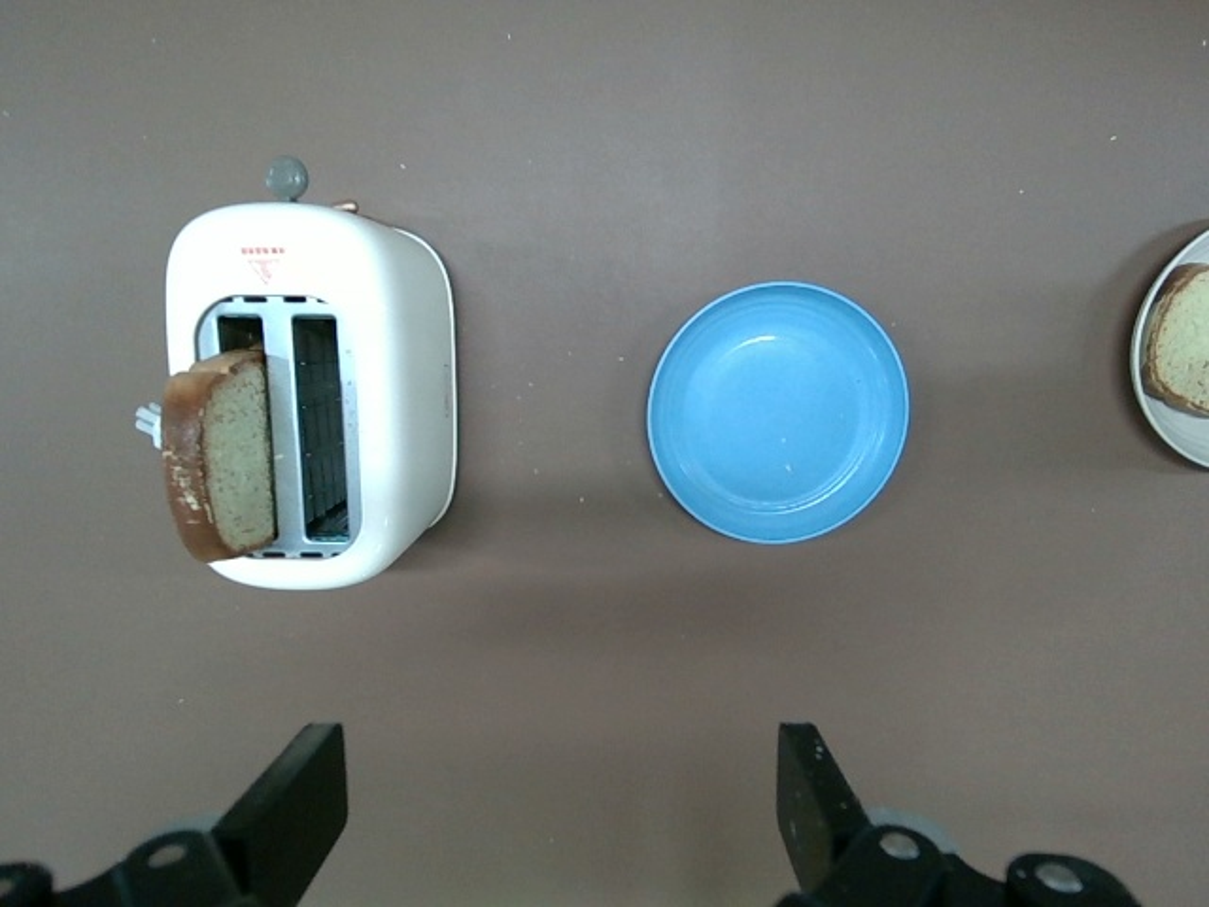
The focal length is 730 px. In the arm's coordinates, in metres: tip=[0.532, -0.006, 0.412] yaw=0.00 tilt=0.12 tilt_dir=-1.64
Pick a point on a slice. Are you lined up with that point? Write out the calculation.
Slice: pixel (216, 405)
Going straight down, the gripper lands at: (602, 430)
Offset right in the picture ≈ -0.186 m
Offset up in the picture ≈ 0.050 m
Picture right, in the arm's axes = (cos(yaw), sin(yaw)) = (cos(0.00), sin(0.00)) = (1.000, 0.000)
Picture up, in the arm's axes = (-sin(yaw), cos(yaw)) = (0.000, 1.000)
Move = offset right * picture right + offset up * picture up = -0.186 * (1.000, 0.000) + 0.050 * (0.000, 1.000) = (-0.186, 0.050) m
Target = tip + move = (0.532, -0.006) + (-0.186, 0.050) = (0.346, 0.044) m
Length of the move = sqrt((-0.186)^2 + 0.050^2) = 0.193 m
Lined up (within 0.02 m)? 0.193 >= 0.02, so no
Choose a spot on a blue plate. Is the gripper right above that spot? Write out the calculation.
Blue plate: pixel (779, 405)
Going straight down, the gripper lands at: (602, 430)
Offset right in the picture ≈ 0.138 m
Offset up in the picture ≈ 0.017 m
Picture right, in the arm's axes = (cos(yaw), sin(yaw)) = (cos(0.00), sin(0.00)) = (1.000, 0.000)
Picture up, in the arm's axes = (-sin(yaw), cos(yaw)) = (0.000, 1.000)
Move = offset right * picture right + offset up * picture up = 0.138 * (1.000, 0.000) + 0.017 * (0.000, 1.000) = (0.138, 0.017) m
Target = tip + move = (0.532, -0.006) + (0.138, 0.017) = (0.670, 0.011) m
Length of the move = sqrt(0.138^2 + 0.017^2) = 0.139 m
Lined up (within 0.02 m)? 0.139 >= 0.02, so no
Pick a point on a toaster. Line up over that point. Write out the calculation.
Toaster: pixel (342, 293)
Going straight down, the gripper lands at: (602, 430)
Offset right in the picture ≈ -0.136 m
Offset up in the picture ≈ 0.104 m
Picture right, in the arm's axes = (cos(yaw), sin(yaw)) = (cos(0.00), sin(0.00)) = (1.000, 0.000)
Picture up, in the arm's axes = (-sin(yaw), cos(yaw)) = (0.000, 1.000)
Move = offset right * picture right + offset up * picture up = -0.136 * (1.000, 0.000) + 0.104 * (0.000, 1.000) = (-0.136, 0.104) m
Target = tip + move = (0.532, -0.006) + (-0.136, 0.104) = (0.396, 0.098) m
Length of the move = sqrt((-0.136)^2 + 0.104^2) = 0.171 m
Lined up to begin with (within 0.02 m)? 0.171 >= 0.02, so no
